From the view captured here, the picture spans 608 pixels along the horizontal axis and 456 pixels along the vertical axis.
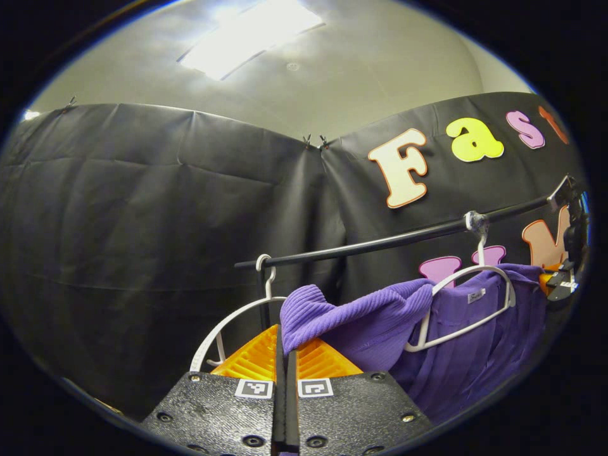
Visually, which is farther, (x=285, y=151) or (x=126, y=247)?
(x=285, y=151)

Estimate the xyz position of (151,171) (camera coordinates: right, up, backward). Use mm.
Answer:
(-421, 183, -429)

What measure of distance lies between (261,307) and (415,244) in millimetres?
571

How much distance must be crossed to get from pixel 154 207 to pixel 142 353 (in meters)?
0.426

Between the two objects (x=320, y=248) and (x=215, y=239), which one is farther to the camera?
(x=320, y=248)

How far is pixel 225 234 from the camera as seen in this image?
526mm

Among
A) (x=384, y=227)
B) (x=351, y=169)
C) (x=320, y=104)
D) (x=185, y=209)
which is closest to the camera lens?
(x=185, y=209)

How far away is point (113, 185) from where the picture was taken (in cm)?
33.9

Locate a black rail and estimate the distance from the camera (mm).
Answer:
(388, 240), 276 mm

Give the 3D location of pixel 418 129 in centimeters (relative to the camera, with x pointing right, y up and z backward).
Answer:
(51.5, 48.4, -68.4)

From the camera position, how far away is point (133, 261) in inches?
13.14

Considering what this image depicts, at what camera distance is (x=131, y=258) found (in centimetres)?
33.3

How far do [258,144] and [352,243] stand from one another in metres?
0.626

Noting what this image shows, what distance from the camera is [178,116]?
548 mm

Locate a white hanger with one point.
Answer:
(464, 333)

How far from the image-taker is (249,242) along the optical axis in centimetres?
56.9

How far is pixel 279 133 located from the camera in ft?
3.052

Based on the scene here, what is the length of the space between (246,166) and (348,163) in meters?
0.534

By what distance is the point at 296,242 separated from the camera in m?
0.694
